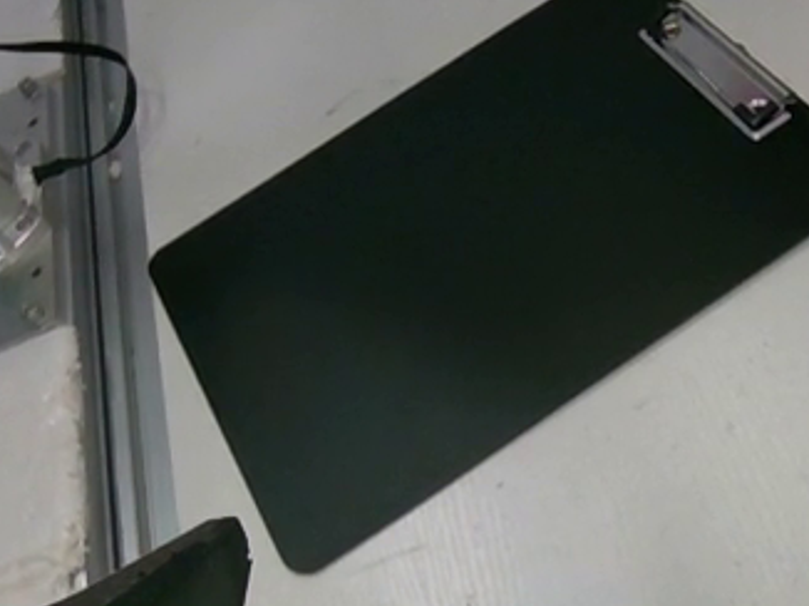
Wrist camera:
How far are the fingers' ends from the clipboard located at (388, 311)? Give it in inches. 12.6 in
